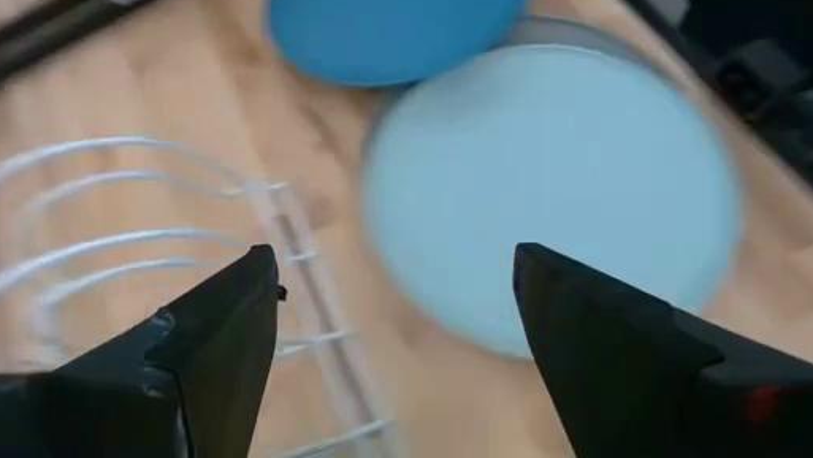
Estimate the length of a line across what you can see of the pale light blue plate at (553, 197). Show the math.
True size ~ 29.0 cm
Opposite edges: (372, 240), (719, 147)
Size in the image = sqrt((719 - 372)**2 + (240 - 147)**2) = 359 px
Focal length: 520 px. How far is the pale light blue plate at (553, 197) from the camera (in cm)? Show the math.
Depth = focal length * true size / size in the image = 520 * 29.0 / 359 = 42.0 cm
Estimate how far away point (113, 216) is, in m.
0.510
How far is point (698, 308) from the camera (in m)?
0.365
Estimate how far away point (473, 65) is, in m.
0.486
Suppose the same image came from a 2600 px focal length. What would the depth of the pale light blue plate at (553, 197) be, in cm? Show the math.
Depth = focal length * true size / size in the image = 2600 * 29.0 / 359 = 210.0 cm
